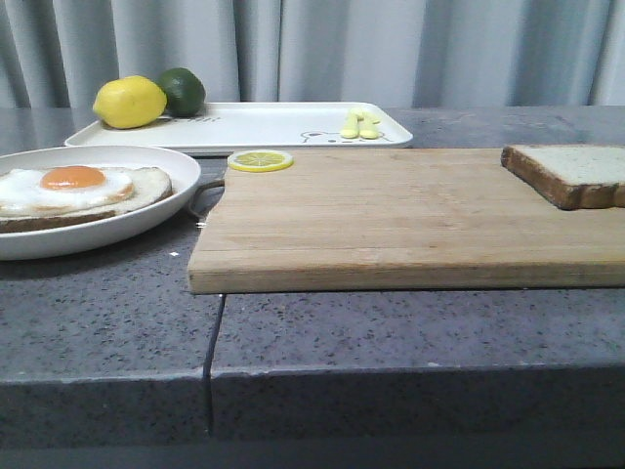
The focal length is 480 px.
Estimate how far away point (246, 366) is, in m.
0.206
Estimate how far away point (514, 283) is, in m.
0.262
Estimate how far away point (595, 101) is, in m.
0.816
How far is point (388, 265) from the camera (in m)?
0.257
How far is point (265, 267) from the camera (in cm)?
25.6
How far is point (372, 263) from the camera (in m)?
0.257
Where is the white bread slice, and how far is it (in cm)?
(570, 186), 32.1 cm
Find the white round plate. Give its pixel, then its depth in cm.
(86, 235), 27.6 cm
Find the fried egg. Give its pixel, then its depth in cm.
(64, 186), 33.3 cm
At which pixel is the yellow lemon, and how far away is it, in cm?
(126, 102), 58.9 cm
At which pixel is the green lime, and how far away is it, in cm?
(187, 93), 65.7 cm
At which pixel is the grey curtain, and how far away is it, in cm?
(55, 54), 85.3 cm
